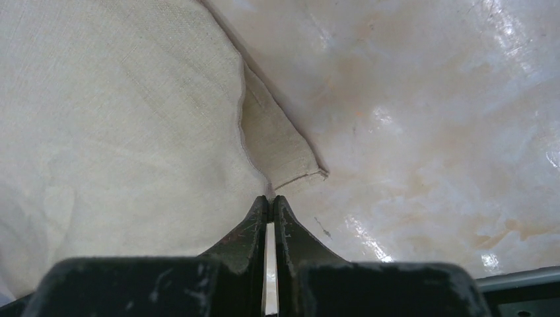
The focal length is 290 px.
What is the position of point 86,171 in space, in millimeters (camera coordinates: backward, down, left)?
(-272, 11, 186)

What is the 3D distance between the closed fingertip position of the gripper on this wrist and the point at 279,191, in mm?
64

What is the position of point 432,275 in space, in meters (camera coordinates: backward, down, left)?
(-0.032, 0.013, -0.017)

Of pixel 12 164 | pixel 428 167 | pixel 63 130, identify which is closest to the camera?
pixel 428 167

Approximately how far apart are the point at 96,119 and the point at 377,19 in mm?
219

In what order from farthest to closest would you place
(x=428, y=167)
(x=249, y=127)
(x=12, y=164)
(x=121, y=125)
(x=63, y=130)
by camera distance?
(x=12, y=164) → (x=63, y=130) → (x=121, y=125) → (x=249, y=127) → (x=428, y=167)

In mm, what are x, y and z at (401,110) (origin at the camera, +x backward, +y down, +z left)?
(-153, -27, -65)

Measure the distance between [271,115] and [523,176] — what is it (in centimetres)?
14.5

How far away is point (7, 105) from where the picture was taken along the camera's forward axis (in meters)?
0.245

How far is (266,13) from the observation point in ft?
0.474

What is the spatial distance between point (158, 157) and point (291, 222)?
16.9 centimetres

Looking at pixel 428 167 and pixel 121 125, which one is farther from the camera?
pixel 121 125

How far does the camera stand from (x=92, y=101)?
0.715 feet

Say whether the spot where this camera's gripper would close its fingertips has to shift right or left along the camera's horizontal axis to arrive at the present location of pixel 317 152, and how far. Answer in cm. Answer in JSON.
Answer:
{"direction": "right", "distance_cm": 2.8}

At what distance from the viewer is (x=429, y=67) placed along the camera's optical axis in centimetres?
13.7

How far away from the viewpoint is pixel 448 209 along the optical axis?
0.591ft

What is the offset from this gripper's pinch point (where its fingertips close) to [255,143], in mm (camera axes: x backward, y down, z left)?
(-45, -32, 13)

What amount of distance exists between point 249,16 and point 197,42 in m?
0.037

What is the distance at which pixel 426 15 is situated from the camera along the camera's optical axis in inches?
4.94

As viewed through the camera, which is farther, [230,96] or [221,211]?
[221,211]

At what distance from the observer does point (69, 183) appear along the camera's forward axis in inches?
11.51

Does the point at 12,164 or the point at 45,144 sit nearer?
the point at 45,144

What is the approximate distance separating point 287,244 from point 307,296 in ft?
0.167

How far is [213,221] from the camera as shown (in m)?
0.261

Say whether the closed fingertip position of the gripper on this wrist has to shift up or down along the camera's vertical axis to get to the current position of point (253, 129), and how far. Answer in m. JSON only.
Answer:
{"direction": "up", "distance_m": 0.041}

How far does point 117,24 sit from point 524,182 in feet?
0.836

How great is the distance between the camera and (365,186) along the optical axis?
18.8cm
